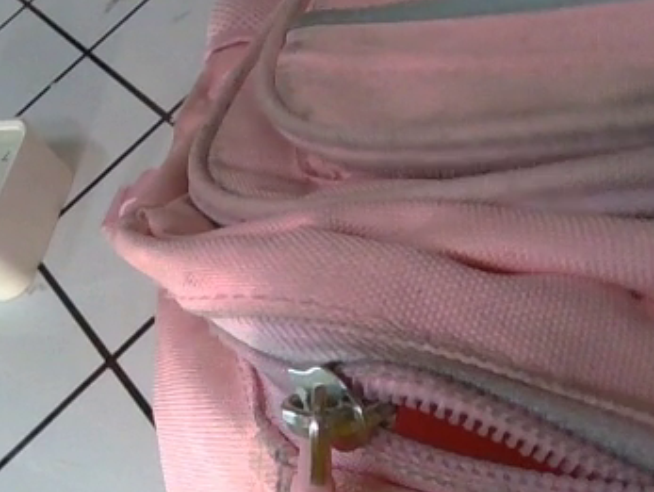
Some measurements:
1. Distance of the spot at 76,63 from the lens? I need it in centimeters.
About 45.6cm.
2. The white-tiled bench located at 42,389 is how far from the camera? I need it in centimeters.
About 32.4cm.
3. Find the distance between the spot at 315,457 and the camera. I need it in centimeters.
About 8.4cm.
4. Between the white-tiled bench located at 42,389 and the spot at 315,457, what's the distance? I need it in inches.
About 10.8in.
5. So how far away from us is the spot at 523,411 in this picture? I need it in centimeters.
About 8.9cm.
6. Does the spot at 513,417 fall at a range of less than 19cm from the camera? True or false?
True.
